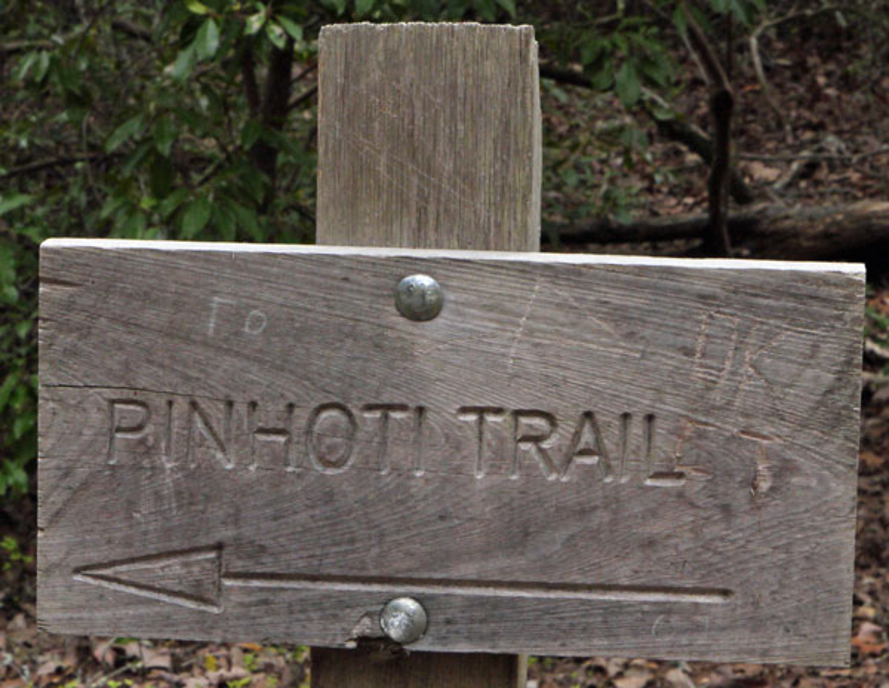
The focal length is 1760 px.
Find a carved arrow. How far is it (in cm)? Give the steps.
Pixel: (212, 581)
Edges: (74, 573), (728, 595)
Apparent size = sqrt((728 - 74)**2 + (595 - 573)**2) = 654 px
Actual size ~ 26.8 cm
Depth = focal length * actual size / apparent size = 1760 * 26.8 / 654 = 72.1 cm
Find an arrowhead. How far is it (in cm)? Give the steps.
Pixel: (165, 577)
Edges: (74, 574), (218, 580)
Apparent size = sqrt((218 - 74)**2 + (580 - 574)**2) = 144 px
Actual size ~ 5.9 cm
Depth = focal length * actual size / apparent size = 1760 * 5.9 / 144 = 72.1 cm
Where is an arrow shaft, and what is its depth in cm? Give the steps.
Pixel: (485, 587)
Edges: (222, 579), (729, 596)
Apparent size = sqrt((729 - 222)**2 + (596 - 579)**2) = 507 px
Actual size ~ 20.5 cm
Depth = focal length * actual size / apparent size = 1760 * 20.5 / 507 = 71.2 cm
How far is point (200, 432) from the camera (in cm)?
71.5
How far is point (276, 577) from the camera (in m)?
0.720
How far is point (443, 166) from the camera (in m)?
0.733
